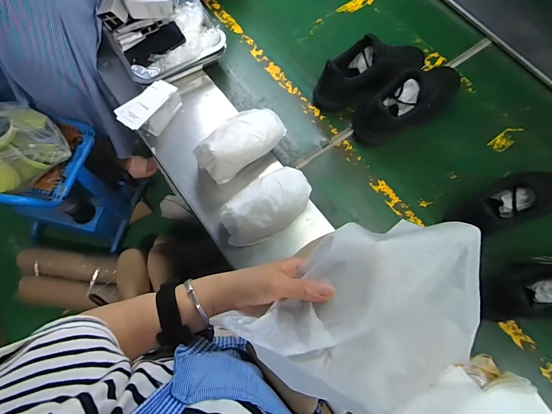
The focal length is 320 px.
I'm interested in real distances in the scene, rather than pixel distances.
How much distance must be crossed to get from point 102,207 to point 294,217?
2.673 ft

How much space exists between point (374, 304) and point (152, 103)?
643 mm

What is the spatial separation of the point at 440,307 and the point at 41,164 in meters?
0.956

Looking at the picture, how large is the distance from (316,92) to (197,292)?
686 millimetres

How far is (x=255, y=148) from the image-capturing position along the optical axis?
71.6cm

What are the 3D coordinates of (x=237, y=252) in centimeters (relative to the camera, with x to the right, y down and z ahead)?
(-8.7, 10.1, 70.4)

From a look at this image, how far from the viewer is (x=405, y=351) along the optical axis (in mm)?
410

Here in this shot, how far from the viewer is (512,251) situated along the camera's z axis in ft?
2.267

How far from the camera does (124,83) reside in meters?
0.922

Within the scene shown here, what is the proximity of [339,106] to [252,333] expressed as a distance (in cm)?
73.8

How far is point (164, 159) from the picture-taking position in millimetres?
780

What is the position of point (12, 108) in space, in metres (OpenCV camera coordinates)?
(-0.758, -0.282, 0.886)

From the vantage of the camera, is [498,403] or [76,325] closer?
[76,325]

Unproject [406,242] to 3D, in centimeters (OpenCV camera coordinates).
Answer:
(14.3, 3.9, 35.6)

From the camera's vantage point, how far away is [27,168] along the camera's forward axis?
32.97 inches

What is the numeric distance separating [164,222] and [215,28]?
891 millimetres

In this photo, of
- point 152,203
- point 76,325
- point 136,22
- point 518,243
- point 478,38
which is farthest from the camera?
point 152,203

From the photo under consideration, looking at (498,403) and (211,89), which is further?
(211,89)

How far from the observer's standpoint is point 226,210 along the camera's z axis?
2.039 ft

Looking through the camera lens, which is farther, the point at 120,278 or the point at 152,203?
the point at 152,203

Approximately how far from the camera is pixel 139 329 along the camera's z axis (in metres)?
0.330

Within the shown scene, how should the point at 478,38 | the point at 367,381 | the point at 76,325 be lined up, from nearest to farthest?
1. the point at 76,325
2. the point at 367,381
3. the point at 478,38

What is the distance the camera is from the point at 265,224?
0.670m
